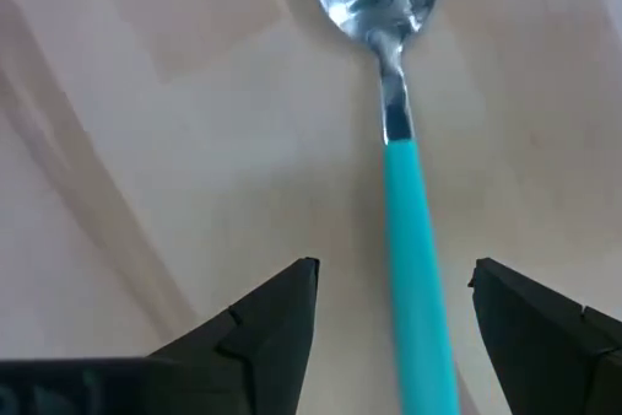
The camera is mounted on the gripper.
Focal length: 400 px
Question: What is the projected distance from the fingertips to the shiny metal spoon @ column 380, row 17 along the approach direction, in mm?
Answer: Around 41 mm forward.

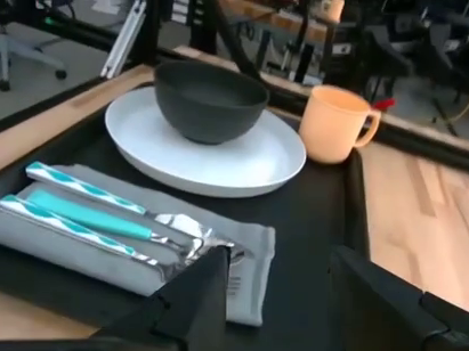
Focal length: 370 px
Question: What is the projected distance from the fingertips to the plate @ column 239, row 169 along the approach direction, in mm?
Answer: Around 341 mm forward.

